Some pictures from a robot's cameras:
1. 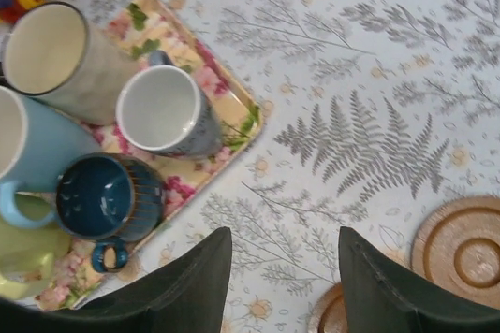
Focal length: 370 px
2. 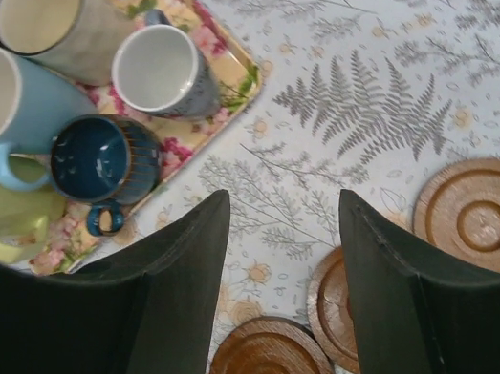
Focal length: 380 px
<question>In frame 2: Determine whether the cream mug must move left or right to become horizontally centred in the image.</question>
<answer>right</answer>
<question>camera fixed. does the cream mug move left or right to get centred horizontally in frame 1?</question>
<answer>right</answer>
